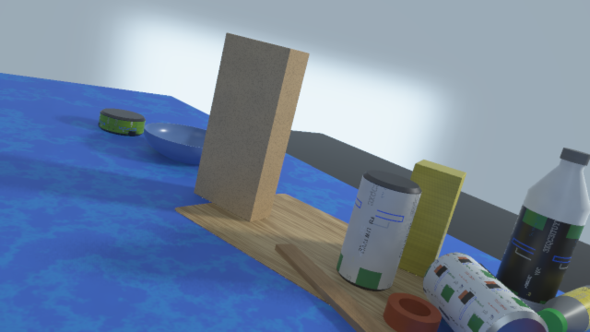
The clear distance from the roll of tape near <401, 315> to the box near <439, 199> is 10 centimetres.
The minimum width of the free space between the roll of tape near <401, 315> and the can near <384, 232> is 3 centimetres.
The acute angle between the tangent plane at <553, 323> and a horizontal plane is 90°.
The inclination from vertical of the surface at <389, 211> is 0°.
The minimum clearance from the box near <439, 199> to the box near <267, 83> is 17 centimetres.
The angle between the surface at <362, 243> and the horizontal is 90°.
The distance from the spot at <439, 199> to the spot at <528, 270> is 13 centimetres.
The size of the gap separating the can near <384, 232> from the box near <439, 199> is 4 centimetres.
